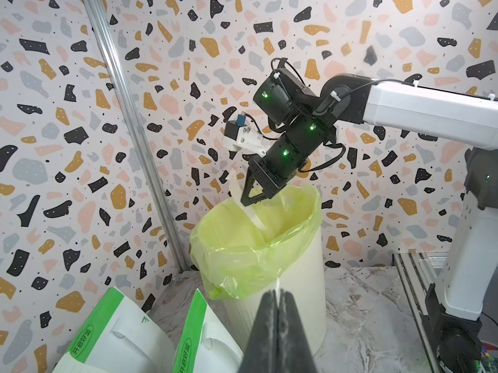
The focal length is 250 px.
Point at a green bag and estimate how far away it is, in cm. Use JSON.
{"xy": [243, 256], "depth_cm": 41.8}
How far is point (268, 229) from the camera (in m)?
0.682
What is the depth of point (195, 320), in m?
0.366
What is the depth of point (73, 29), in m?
0.630
